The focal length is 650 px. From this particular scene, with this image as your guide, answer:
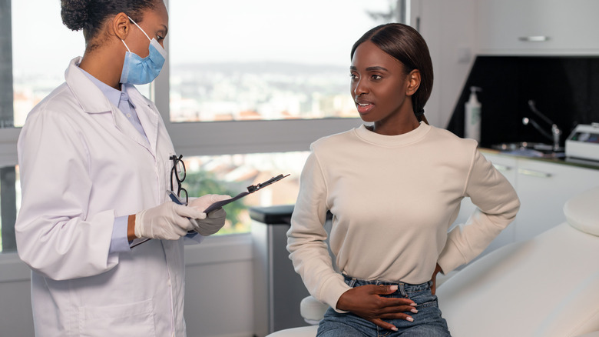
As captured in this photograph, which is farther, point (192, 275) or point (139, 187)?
point (192, 275)

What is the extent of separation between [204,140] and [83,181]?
162 centimetres

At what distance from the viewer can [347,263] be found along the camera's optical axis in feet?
5.30

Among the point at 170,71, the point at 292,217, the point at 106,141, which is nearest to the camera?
the point at 106,141

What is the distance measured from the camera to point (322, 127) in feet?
10.5

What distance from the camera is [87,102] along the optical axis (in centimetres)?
141

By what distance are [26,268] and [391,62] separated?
6.08ft

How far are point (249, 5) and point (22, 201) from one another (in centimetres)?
193

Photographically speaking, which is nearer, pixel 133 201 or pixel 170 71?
pixel 133 201

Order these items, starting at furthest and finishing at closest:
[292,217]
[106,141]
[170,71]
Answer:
1. [170,71]
2. [292,217]
3. [106,141]

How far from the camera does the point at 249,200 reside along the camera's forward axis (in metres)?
3.17

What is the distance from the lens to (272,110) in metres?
3.13

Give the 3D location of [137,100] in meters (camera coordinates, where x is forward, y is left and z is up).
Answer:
(1.60, 0.40, 0.17)

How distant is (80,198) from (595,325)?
3.92 ft

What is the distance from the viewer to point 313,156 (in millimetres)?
1613

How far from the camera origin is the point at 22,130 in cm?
136

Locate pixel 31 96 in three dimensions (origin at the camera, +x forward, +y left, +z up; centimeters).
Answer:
(272, 112, 30)

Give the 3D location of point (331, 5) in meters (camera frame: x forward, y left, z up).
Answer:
(3.19, -0.16, 0.80)

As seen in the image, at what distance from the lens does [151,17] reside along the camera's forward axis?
1485 mm

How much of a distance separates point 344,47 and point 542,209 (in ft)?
3.99

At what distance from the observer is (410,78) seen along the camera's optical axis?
1.61 m

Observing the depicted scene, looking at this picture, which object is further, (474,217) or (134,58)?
(474,217)

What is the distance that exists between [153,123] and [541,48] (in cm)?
210
